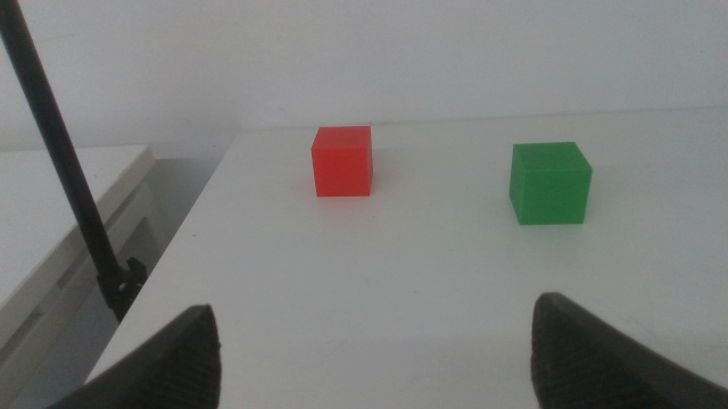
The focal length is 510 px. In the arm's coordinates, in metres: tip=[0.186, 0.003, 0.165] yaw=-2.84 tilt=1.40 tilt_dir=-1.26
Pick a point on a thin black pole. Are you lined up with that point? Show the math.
Thin black pole: at (68, 170)
Where the gripper would land if lowered straight down: below the picture
Error right in the picture ≈ -0.258 m
Error up in the picture ≈ 0.305 m
Picture right, in the arm's axes = (cos(yaw), sin(yaw)) = (cos(-2.84), sin(-2.84)) = (-0.955, -0.297)
Picture up, in the arm's axes = (-sin(yaw), cos(yaw)) = (0.297, -0.955)
Move = error right * picture right + error up * picture up = -0.258 * (-0.955, -0.297) + 0.305 * (0.297, -0.955) = (0.337, -0.215) m
Goal = tip + move = (0.186, 0.003) + (0.337, -0.215) = (0.523, -0.212) m
Distance to move = sqrt(0.337^2 + (-0.215)^2) = 0.400 m
Lined up (within 0.02 m)? 0.400 >= 0.02, so no
